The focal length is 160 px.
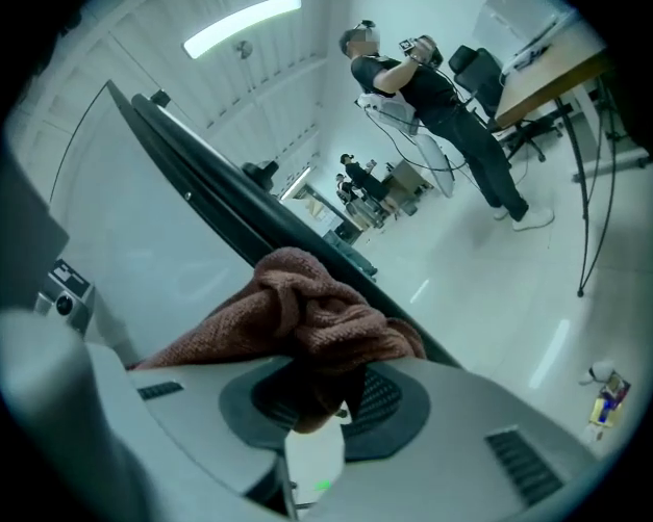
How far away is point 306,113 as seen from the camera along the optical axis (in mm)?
2476

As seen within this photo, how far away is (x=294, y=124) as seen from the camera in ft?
8.207

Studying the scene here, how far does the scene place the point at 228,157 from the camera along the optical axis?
1.968 m

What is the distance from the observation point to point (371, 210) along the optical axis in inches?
146.72

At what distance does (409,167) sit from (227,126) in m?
2.902

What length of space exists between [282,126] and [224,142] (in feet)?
4.047

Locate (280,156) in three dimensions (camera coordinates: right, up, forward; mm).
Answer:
(-1011, 2317, 3025)

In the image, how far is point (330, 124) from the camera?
8.952 feet

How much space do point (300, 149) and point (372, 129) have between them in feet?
5.572

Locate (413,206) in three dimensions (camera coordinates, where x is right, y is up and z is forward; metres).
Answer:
(1.477, 0.922, 2.378)

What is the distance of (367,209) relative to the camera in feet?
12.234

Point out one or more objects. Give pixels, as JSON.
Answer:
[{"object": "bunched reddish-brown cloth", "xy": [307, 307]}]

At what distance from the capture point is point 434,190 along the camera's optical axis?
2.125 meters

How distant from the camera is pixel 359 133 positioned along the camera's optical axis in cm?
251.7

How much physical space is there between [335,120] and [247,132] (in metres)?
1.788
